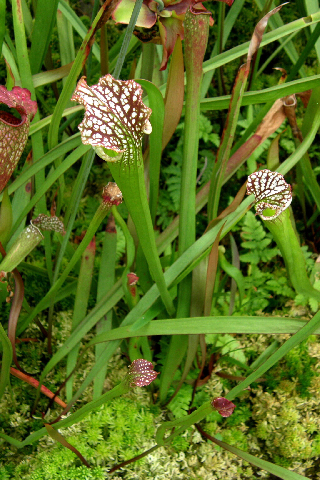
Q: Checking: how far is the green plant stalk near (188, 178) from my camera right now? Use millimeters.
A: ~484 millimeters
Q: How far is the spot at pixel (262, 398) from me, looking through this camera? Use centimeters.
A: ~61.1 centimeters
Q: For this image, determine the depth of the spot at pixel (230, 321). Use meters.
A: ~0.442 meters
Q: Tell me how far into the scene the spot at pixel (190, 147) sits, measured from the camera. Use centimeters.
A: ~46.9 centimeters
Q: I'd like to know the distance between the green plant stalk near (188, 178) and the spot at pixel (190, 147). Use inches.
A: ~1.4 inches
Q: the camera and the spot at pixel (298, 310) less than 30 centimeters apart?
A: no
